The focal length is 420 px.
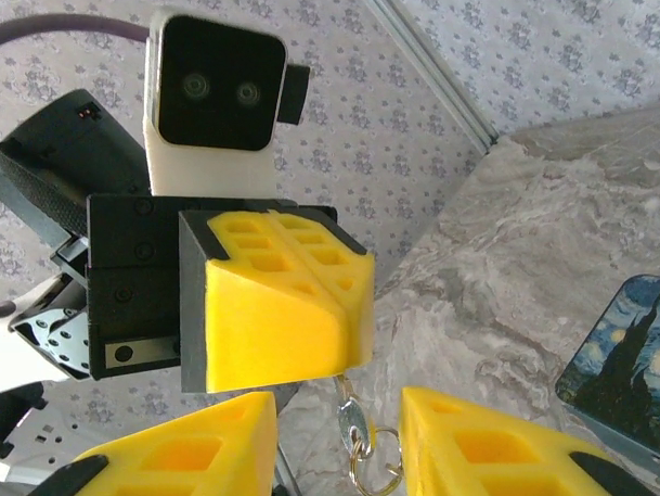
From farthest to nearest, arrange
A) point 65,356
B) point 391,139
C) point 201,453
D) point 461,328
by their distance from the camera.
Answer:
point 391,139
point 461,328
point 65,356
point 201,453

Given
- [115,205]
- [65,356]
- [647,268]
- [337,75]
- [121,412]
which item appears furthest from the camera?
[337,75]

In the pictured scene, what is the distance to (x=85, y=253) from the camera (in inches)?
8.89

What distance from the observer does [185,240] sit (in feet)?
0.405

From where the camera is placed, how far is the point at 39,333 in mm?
255

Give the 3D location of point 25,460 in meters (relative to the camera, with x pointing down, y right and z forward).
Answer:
(0.191, -0.274, 0.379)

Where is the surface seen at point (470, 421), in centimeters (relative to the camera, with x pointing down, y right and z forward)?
(3.0, 2.4, 7.2)

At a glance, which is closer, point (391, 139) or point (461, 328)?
point (461, 328)

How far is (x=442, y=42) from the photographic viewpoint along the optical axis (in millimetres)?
793

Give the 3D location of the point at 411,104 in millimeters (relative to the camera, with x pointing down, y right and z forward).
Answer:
(-288, 164, 849)

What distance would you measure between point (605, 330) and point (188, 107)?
0.349 metres

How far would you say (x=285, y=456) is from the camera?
648 millimetres

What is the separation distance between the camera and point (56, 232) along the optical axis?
21.9 cm

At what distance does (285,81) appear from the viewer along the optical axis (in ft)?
0.512

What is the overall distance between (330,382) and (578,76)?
2.048ft

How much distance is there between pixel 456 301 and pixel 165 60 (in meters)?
0.543

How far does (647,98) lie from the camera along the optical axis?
59.8 centimetres

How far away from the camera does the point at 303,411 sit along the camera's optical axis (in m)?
0.693

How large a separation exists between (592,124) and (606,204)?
8.01 inches

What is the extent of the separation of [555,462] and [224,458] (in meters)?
0.049

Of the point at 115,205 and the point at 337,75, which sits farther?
the point at 337,75

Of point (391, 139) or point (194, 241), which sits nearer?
point (194, 241)

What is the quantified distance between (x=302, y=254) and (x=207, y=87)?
7.1 cm
